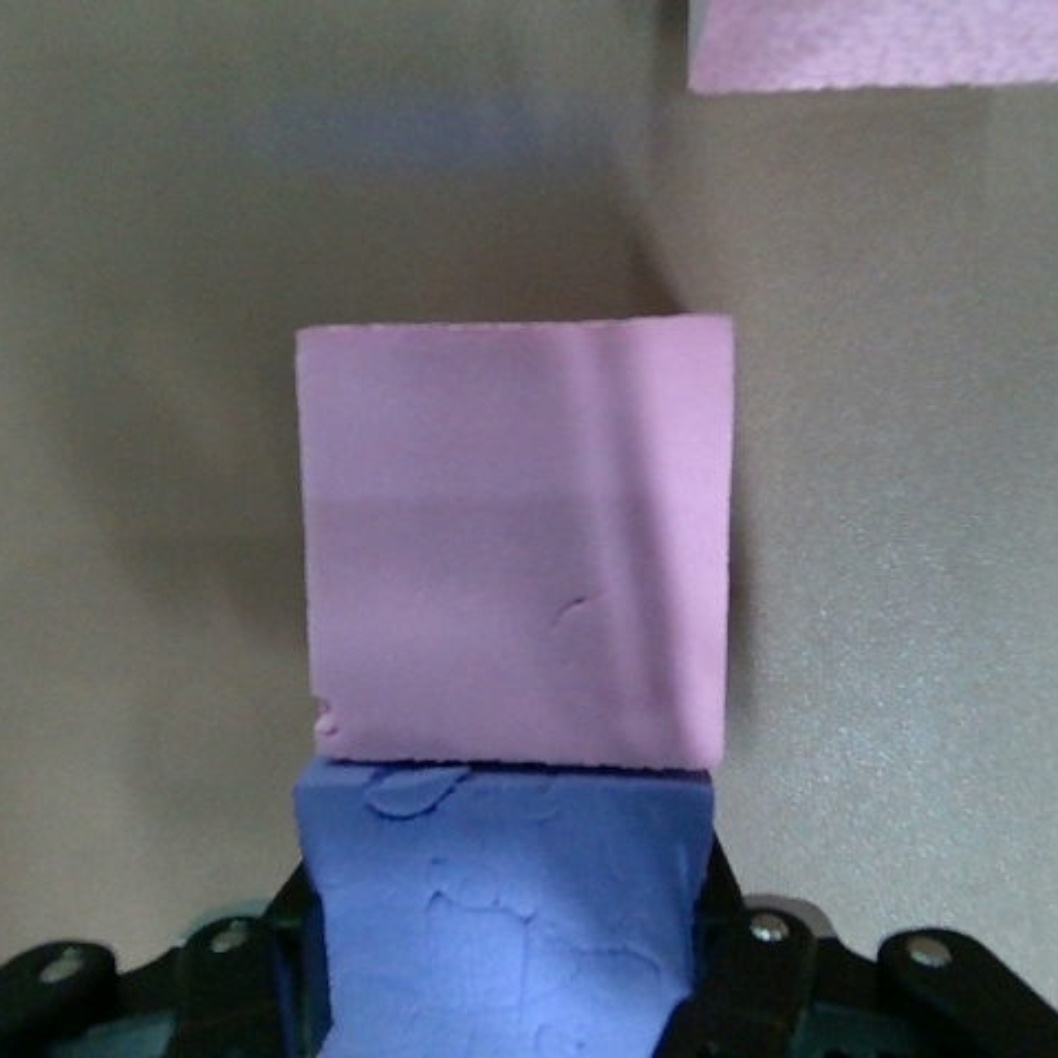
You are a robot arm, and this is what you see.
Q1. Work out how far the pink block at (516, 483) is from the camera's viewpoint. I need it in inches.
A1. Around 4.6 in.

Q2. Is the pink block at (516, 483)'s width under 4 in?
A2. yes

